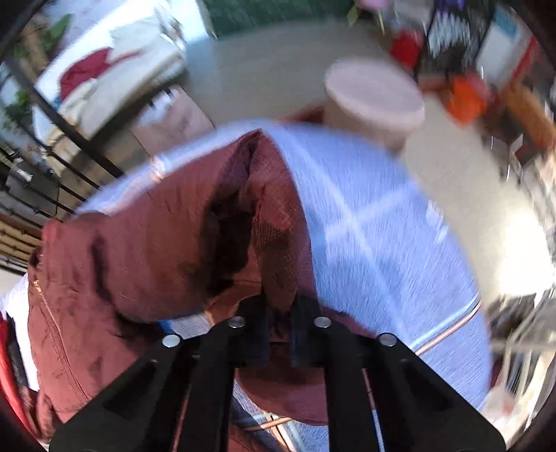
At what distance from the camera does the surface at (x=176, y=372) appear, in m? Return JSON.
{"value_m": 0.055}

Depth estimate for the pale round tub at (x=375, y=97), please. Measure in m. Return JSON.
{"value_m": 0.441}

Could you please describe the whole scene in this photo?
A dark gripper reaches in from the bottom edge towards a crumpled, dark reddish-brown cloth. The cloth lies partly over a light blue surface with a striped edge. Around it is a greyish floor with a pale round object and various blurry, cluttered items.

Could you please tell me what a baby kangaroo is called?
A baby kangaroo is called a joey.

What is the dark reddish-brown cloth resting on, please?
A light blue, fabric-like surface

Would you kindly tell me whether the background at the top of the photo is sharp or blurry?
The background at the top is blurry.

